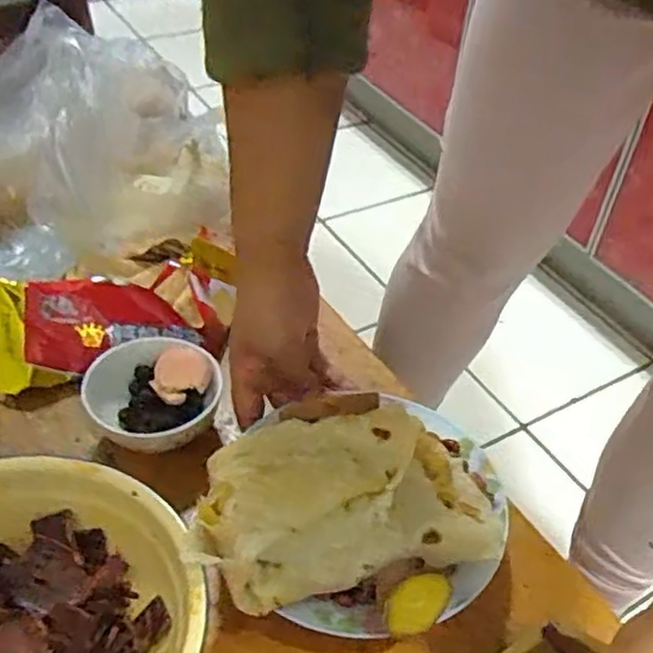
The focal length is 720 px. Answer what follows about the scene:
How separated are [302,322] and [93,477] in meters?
0.18

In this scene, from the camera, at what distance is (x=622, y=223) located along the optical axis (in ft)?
3.84

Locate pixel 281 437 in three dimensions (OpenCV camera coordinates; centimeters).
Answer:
(-2.8, 7.4, 45.8)

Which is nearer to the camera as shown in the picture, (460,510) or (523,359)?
(460,510)

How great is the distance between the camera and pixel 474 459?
1.671ft

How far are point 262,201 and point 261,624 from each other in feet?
0.91

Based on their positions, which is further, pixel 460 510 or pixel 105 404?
pixel 105 404

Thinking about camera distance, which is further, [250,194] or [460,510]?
[250,194]

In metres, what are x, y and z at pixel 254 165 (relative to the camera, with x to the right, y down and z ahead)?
(-0.046, -0.102, 0.496)

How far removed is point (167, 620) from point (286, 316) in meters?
0.22

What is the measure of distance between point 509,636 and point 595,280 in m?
0.94

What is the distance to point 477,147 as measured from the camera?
65.2cm

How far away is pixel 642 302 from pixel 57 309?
99.6cm

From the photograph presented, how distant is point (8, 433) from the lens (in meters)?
0.54

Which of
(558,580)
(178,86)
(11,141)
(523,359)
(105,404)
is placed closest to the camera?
(558,580)

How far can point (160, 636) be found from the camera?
412 mm

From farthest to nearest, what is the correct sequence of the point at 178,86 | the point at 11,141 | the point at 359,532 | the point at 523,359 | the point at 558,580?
the point at 523,359, the point at 178,86, the point at 11,141, the point at 558,580, the point at 359,532

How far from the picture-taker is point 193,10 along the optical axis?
2.21 meters

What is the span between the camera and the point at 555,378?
1.26 metres

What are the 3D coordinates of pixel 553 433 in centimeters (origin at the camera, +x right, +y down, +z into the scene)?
(41.7, 19.9, 127.7)

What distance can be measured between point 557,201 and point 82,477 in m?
0.46

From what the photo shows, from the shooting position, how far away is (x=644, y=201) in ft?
3.71

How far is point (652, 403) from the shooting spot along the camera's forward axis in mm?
621
